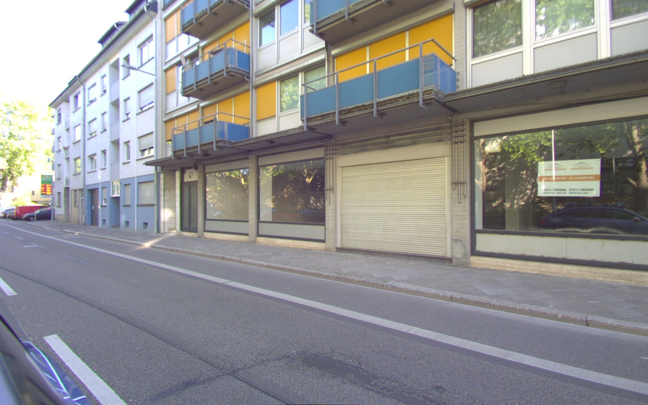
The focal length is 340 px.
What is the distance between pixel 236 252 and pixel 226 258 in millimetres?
1005

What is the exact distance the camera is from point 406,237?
29.3 feet

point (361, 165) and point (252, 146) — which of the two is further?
point (252, 146)

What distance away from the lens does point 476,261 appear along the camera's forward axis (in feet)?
25.3

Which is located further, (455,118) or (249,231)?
(249,231)

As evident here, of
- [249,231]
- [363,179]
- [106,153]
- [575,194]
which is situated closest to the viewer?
[575,194]

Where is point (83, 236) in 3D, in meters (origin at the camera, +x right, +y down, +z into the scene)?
(-14.39, 2.11, 20.61)

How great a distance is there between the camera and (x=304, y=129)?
9315 millimetres

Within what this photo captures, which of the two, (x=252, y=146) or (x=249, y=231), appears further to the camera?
(x=249, y=231)

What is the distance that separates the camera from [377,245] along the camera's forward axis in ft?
31.1

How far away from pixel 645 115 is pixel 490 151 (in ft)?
8.72

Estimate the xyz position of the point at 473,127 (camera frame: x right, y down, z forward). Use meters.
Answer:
(3.55, -1.65, 7.76)

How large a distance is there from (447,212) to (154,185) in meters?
16.7

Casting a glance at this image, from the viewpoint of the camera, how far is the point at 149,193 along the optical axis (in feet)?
65.5

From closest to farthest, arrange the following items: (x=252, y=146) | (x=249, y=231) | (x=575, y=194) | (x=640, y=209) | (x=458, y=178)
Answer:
(x=575, y=194)
(x=458, y=178)
(x=252, y=146)
(x=249, y=231)
(x=640, y=209)

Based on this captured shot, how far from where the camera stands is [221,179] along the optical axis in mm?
16475

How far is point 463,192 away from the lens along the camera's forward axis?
7.84 meters

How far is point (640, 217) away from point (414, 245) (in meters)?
14.7

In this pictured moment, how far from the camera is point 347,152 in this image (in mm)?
10255

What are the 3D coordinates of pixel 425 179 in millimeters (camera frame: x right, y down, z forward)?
(2719, -539, 8621)

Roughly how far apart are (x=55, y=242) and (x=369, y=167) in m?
16.3

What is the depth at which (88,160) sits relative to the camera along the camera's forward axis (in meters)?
28.5

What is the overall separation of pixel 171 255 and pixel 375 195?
7213 mm
